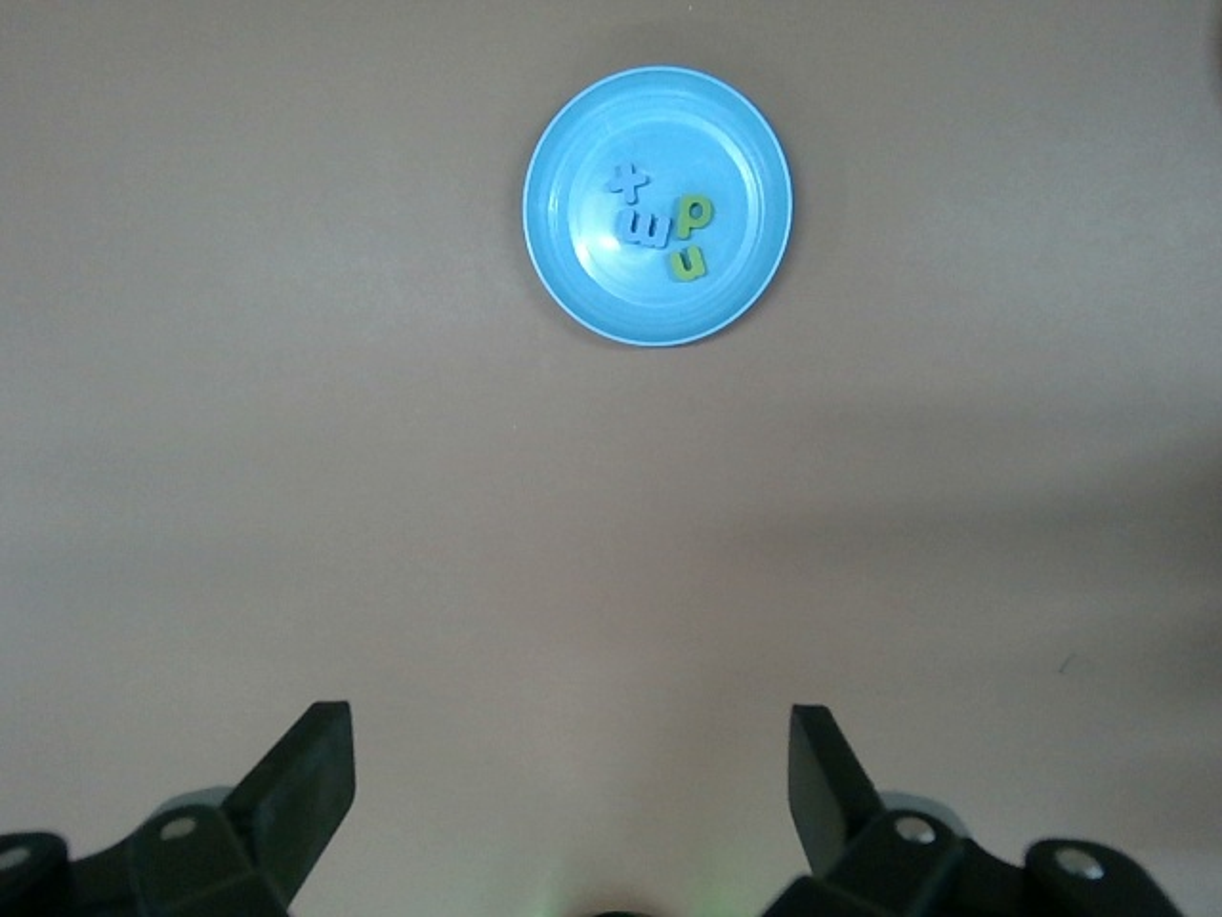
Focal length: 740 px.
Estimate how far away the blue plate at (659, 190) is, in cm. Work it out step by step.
Actual span ≈ 19.8 cm
Edge pixels: (657, 67), (657, 344)
Apparent span = 344 - 67 = 277 px
Depth = focal length · actual span / apparent span = 740 · 19.8 / 277 = 52.9 cm
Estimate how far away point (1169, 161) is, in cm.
53.8
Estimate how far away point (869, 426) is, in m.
0.587
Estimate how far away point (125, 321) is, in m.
0.615
